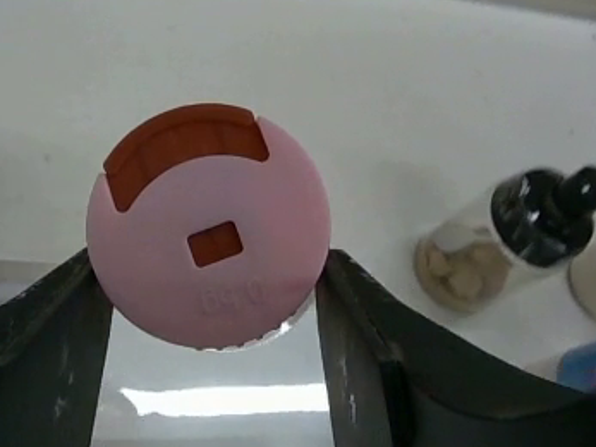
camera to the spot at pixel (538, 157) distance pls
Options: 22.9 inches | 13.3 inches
22.9 inches
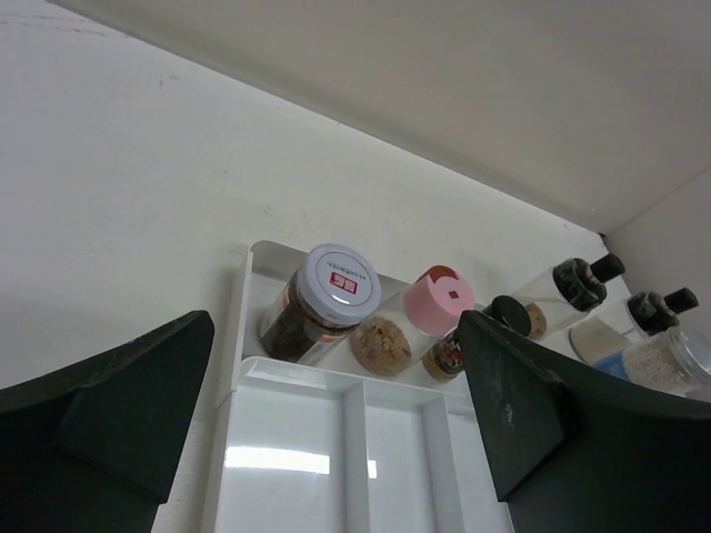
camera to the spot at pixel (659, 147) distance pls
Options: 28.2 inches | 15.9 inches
28.2 inches
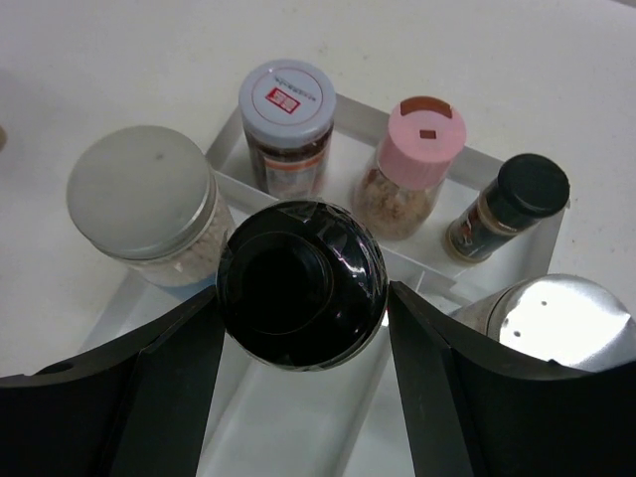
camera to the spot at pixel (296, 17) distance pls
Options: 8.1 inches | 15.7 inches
15.7 inches
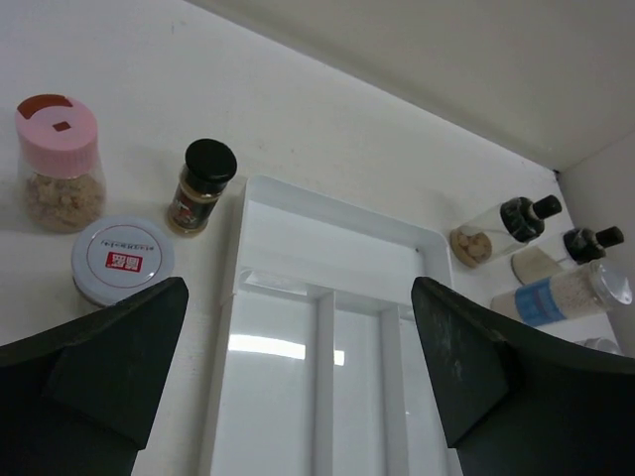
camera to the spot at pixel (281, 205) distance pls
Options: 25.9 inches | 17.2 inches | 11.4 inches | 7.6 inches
17.2 inches
